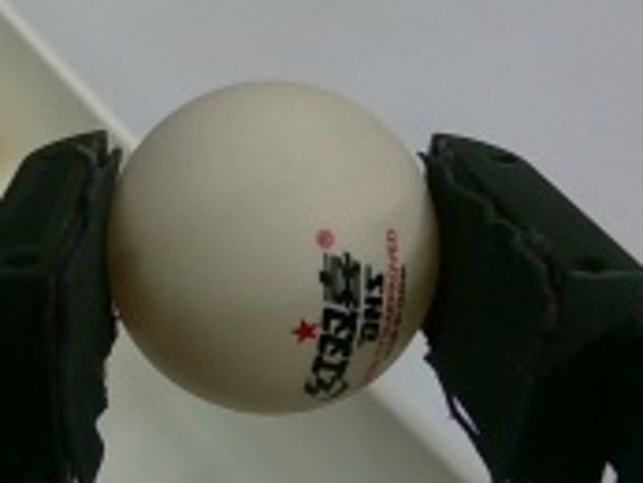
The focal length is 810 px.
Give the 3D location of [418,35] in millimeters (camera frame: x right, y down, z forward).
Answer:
(40, -87, 343)

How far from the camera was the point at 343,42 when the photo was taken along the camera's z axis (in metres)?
0.337

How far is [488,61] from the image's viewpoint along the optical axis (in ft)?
1.117

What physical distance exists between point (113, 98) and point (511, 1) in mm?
178

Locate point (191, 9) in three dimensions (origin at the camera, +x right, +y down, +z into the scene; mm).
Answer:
(-56, -100, 337)

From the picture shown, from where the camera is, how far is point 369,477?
7.66 inches

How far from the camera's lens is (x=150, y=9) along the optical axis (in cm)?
33.4

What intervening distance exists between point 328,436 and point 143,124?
15.4 cm

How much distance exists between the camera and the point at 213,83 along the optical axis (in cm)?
31.8

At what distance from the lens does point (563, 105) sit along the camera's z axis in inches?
13.09

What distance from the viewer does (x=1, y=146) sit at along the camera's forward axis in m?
0.272

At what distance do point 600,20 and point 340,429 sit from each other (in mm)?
245

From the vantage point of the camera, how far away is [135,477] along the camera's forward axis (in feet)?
0.781

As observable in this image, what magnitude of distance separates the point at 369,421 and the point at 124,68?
0.198 metres
